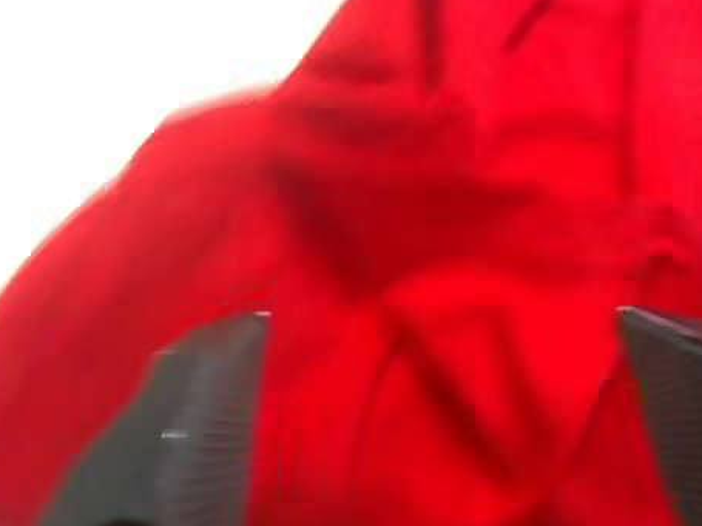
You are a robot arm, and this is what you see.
What's the distance to pixel (651, 199) from the camera position? [millimeters] Digits only.
162

Need depth of pixel (173, 509) from the camera. [millimeters] Digits only.
60

Let me know the depth of pixel (599, 5). [millimeters] Digits only.
200

So which is further, pixel (610, 56) or pixel (138, 414)?
pixel (610, 56)

